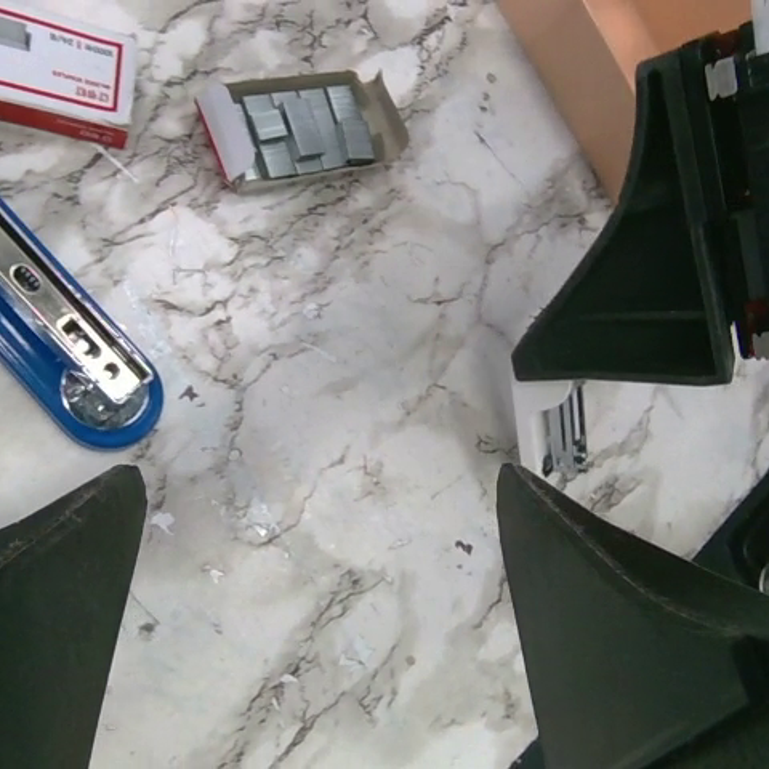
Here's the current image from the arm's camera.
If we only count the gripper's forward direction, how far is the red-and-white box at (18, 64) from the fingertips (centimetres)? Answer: I'd say 14.8 centimetres.
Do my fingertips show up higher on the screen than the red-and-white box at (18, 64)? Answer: No.
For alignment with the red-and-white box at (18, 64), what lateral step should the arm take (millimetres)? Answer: 102 millimetres to the left, more or less.
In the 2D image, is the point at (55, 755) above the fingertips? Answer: No.
